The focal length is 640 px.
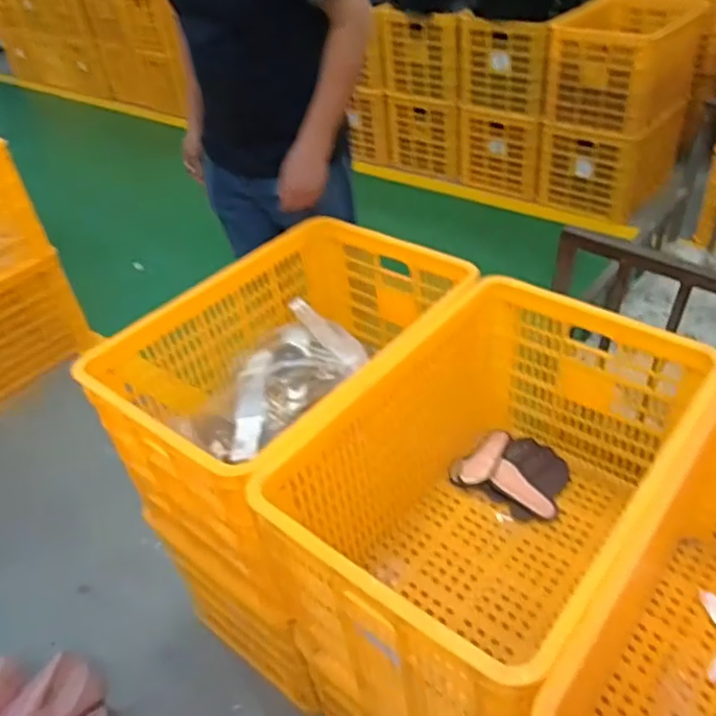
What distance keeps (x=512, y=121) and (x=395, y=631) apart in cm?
248.4

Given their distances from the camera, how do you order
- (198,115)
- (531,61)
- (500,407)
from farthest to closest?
1. (531,61)
2. (198,115)
3. (500,407)

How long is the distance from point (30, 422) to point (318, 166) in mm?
1422

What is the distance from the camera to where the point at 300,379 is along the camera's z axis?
3.904 ft

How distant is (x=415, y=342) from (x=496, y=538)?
399 mm

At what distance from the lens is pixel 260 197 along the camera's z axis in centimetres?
150.6

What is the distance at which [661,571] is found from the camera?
104.7cm

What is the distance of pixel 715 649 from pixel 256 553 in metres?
0.71

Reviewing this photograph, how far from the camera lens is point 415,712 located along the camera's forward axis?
84.5 cm

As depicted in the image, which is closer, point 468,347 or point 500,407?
point 468,347

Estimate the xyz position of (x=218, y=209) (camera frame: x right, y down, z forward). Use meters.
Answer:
(-0.339, -0.365, 1.583)

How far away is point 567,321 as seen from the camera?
3.489ft

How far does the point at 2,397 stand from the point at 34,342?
20.6cm

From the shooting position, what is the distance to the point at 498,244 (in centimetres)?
255.0

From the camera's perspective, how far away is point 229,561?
1053 mm

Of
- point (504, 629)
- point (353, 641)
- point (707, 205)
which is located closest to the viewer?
point (353, 641)

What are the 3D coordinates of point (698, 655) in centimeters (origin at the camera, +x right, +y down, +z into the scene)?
(51.5, 45.0, 94.4)

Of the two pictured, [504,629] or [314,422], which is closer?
[314,422]

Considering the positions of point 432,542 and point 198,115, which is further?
point 198,115

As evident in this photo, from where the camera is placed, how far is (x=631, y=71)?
224.3cm

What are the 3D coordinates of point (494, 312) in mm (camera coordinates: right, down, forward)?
(242, -80, 1119)

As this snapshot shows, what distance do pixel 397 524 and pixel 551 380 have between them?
0.38 metres

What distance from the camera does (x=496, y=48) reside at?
2601 millimetres
